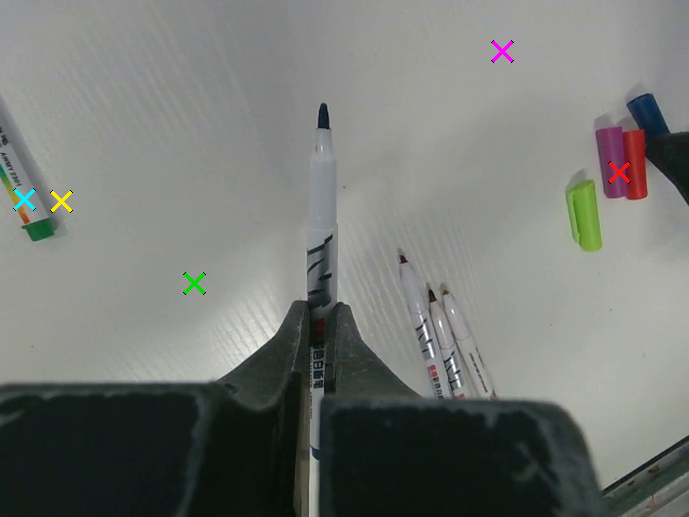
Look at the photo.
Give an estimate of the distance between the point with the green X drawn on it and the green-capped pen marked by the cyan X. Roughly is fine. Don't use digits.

eight centimetres

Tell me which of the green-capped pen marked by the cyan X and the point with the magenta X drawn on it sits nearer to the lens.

the green-capped pen marked by the cyan X

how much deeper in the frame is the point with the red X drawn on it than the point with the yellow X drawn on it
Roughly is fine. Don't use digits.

six centimetres

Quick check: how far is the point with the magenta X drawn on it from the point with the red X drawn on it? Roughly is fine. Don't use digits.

ten centimetres

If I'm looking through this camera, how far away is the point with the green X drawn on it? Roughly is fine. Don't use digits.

twenty centimetres

